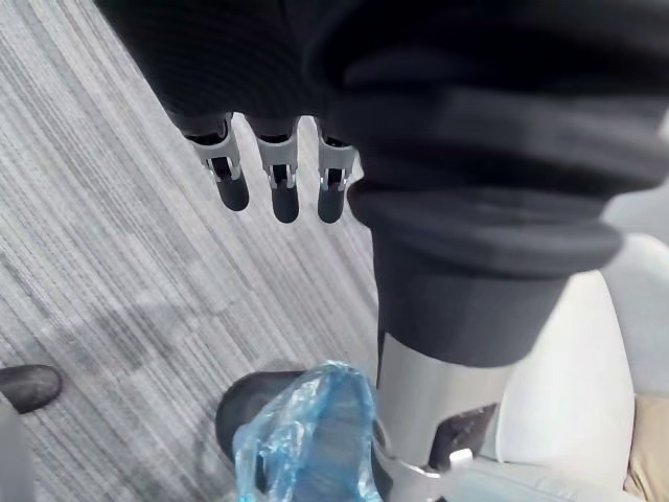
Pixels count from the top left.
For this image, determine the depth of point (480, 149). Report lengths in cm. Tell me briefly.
Relative to the camera, point (480, 149) sits at a depth of 4.7 cm.
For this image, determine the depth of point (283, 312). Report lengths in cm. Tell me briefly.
Relative to the camera, point (283, 312) sits at a depth of 70.6 cm.
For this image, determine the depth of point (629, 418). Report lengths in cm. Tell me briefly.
Relative to the camera, point (629, 418) sits at a depth of 80.8 cm.
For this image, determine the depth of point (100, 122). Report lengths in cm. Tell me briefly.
Relative to the camera, point (100, 122) sits at a depth of 55.2 cm.
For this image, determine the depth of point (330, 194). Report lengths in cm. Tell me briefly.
Relative to the camera, point (330, 194) sits at a depth of 15.7 cm.
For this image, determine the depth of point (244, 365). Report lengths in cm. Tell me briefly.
Relative to the camera, point (244, 365) sits at a depth of 63.1 cm.
